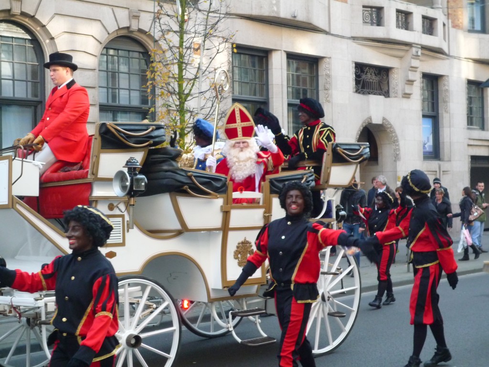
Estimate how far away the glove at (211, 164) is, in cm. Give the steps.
Edge pixels: (211, 154), (211, 172)
Real span ≈ 16.3 cm
Apparent span = 172 - 154 = 18 px
Focal length ≈ 790 px
Distance from the camera = focal length * real span / apparent span = 790 * 16.3 / 18 = 715.4 cm
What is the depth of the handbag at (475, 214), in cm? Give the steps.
Edge pixels: (480, 208), (468, 220)
Real span ≈ 37.4 cm
Apparent span = sqrt((480 - 468)^2 + (220 - 208)^2) = 17 px
Distance from the camera = focal length * real span / apparent span = 790 * 37.4 / 17 = 1738.0 cm
